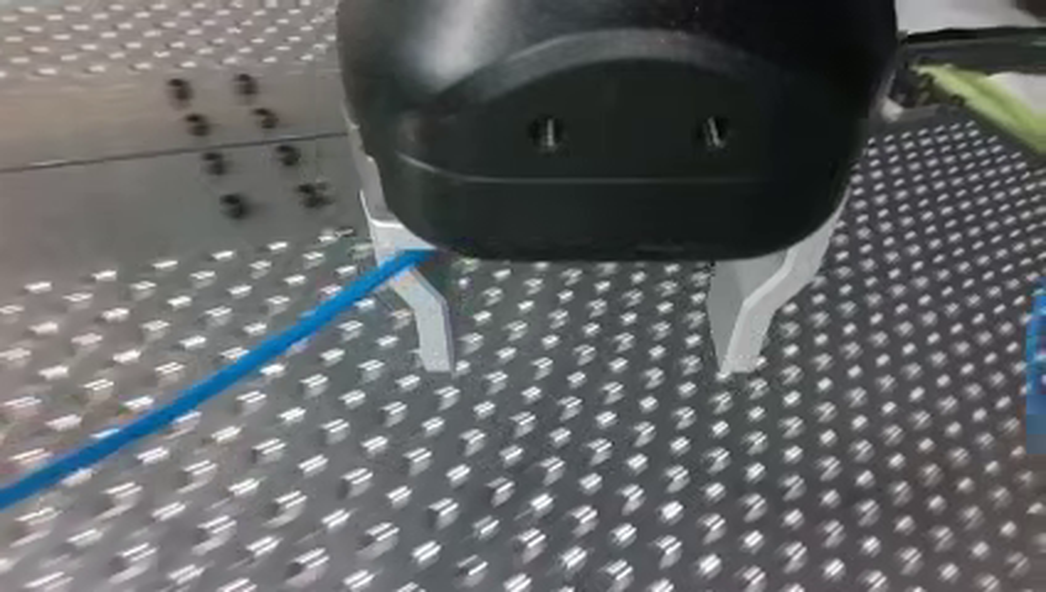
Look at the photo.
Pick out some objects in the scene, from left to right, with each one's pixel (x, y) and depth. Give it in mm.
1. black screw: [178, 90], 351 mm
2. black screw: [198, 124], 336 mm
3. black screw: [215, 164], 319 mm
4. black screw: [235, 205], 304 mm
5. black screw: [245, 85], 367 mm
6. black screw: [287, 154], 336 mm
7. black screw: [314, 196], 320 mm
8. yellow-green strap: [983, 94], 582 mm

